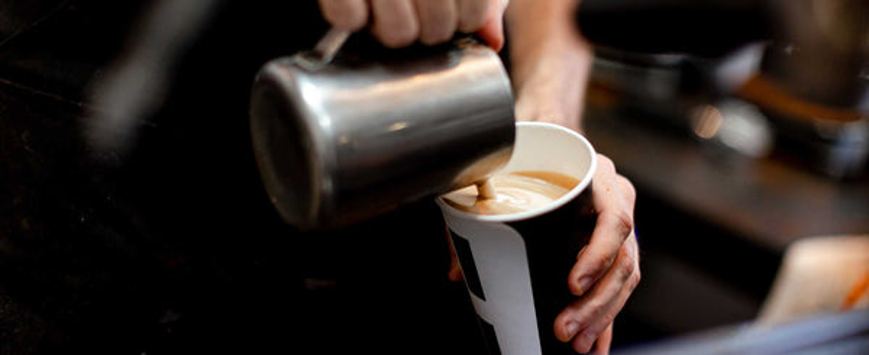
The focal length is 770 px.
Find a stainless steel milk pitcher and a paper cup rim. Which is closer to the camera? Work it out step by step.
Stainless steel milk pitcher: at (375, 129), depth: about 31.7 cm
Paper cup rim: at (548, 206), depth: about 35.5 cm
Comparison: 31.7 < 35.5
Closer: stainless steel milk pitcher
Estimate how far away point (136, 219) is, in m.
0.47
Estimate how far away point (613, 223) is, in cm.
41.3
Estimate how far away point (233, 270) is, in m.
0.52
